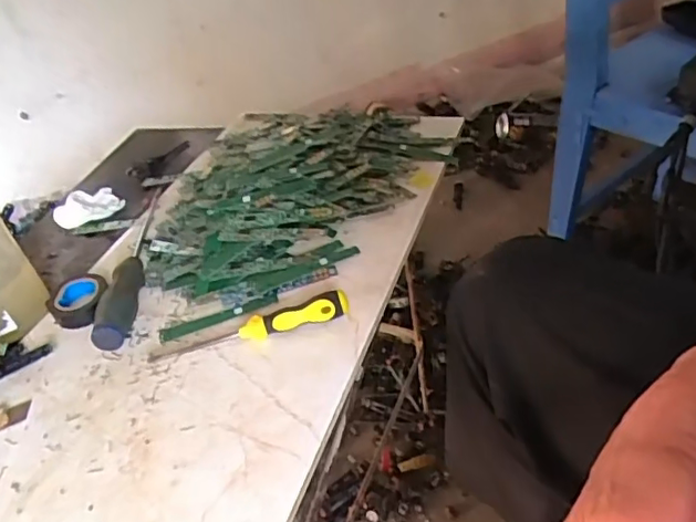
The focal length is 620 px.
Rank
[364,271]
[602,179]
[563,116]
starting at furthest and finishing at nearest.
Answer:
[602,179] → [563,116] → [364,271]

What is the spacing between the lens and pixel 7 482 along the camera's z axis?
417 millimetres

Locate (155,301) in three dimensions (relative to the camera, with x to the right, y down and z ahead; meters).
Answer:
(-0.167, 0.035, 0.540)

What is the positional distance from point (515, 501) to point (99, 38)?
3.711ft

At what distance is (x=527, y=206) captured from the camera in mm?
1150

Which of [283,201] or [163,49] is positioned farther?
[163,49]

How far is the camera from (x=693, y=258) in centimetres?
87.4

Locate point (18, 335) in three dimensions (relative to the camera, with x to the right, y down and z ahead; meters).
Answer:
(-0.283, 0.064, 0.534)

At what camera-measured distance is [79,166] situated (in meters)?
1.309

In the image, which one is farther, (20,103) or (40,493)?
(20,103)

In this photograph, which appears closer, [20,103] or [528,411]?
[528,411]

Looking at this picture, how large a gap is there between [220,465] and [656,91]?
60.8 cm

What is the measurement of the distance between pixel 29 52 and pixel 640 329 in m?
1.213

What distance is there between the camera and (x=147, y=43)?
4.065 ft

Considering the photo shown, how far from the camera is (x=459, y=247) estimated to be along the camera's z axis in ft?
3.667

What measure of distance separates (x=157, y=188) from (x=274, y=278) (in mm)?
244

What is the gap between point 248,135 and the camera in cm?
72.4

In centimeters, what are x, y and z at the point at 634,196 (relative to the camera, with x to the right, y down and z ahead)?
(49.7, -11.2, 107.6)

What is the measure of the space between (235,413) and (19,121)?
1070 millimetres

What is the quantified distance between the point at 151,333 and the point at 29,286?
12.2 centimetres

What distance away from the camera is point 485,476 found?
55.3 cm

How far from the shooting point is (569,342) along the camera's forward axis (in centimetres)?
38.3

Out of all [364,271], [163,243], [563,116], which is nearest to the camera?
[364,271]
